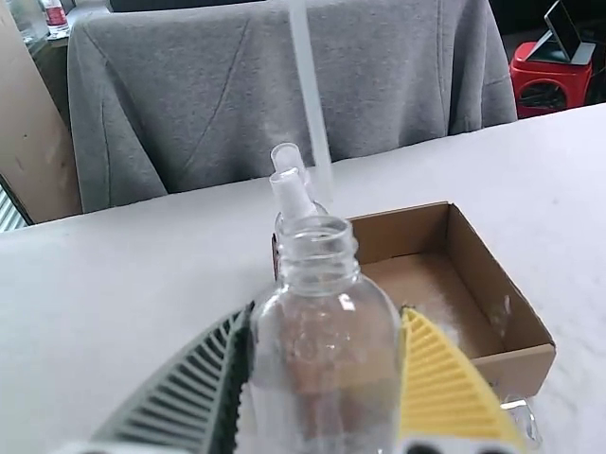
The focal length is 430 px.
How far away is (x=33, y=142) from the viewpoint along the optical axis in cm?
102.0

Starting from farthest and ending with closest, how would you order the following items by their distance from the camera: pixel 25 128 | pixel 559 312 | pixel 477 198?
pixel 25 128, pixel 477 198, pixel 559 312

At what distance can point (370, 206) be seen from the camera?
1.512 feet

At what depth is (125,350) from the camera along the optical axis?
357mm

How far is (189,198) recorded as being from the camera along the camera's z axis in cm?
53.4

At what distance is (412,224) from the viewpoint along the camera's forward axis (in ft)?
1.240

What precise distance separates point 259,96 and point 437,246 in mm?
260

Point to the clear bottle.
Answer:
(322, 350)

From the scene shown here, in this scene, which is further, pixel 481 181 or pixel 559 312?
pixel 481 181

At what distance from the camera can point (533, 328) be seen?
0.275m

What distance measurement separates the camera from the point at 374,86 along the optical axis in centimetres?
51.0

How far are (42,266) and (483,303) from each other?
446mm

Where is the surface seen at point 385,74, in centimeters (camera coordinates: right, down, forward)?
(9.6, -18.1, 50.4)

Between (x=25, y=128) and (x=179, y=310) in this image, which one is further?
(x=25, y=128)

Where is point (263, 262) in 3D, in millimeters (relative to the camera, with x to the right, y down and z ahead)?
(-40, 34, 420)

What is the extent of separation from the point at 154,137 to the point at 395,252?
31.5 cm

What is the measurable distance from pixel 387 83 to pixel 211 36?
20.9 centimetres

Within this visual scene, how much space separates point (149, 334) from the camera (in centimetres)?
36.6
